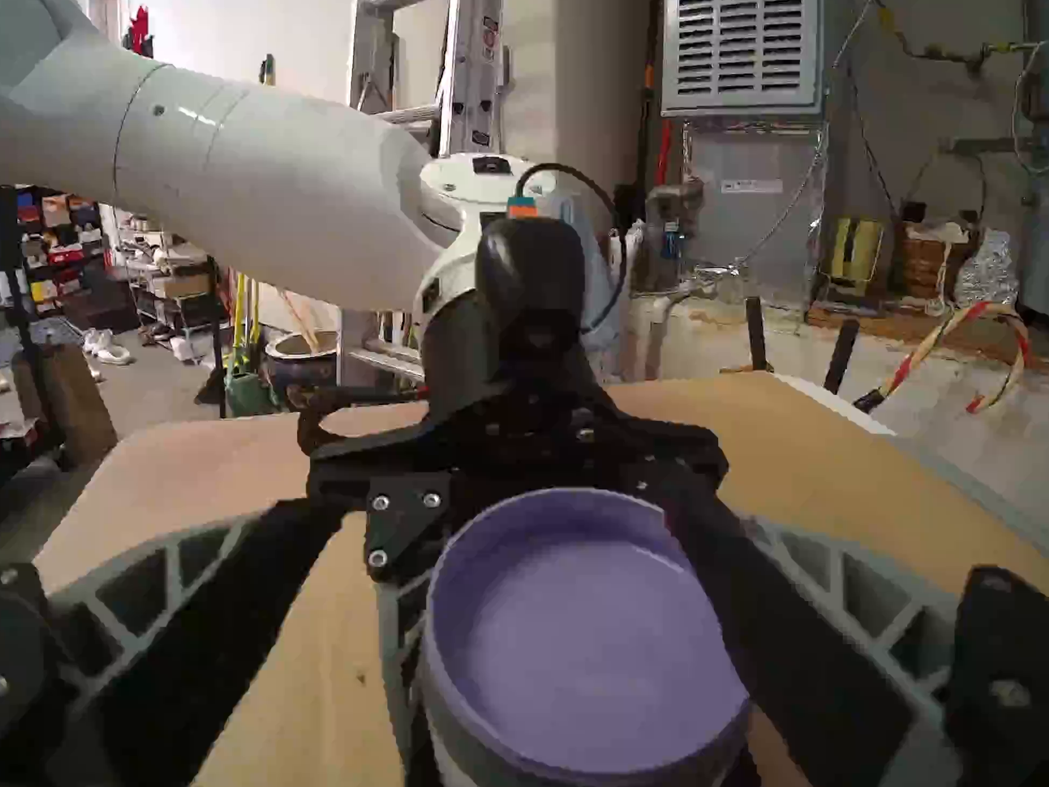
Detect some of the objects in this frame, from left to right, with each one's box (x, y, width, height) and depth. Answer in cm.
1. brown cardboard box: [12, 345, 105, 120]; 170.5 cm
2. brown cardboard box: [149, 273, 61, 26]; 262.4 cm
3. striped rope: [877, 301, 153, 113]; 83.4 cm

